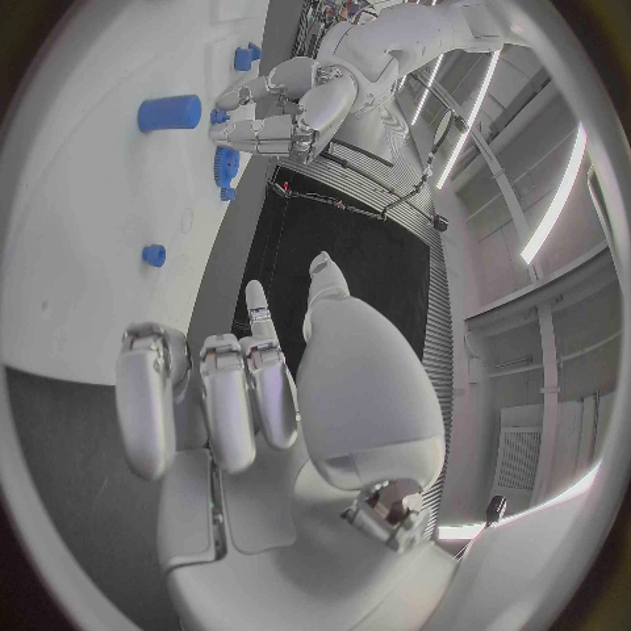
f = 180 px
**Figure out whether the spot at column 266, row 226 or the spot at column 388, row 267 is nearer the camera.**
Looks like the spot at column 266, row 226.

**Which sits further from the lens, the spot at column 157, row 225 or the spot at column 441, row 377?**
The spot at column 441, row 377, by depth.

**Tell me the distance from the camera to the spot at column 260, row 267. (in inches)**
That's 35.5 inches.

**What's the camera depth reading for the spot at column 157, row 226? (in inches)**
That's 4.2 inches.

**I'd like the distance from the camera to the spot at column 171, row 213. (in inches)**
About 4.8 inches.

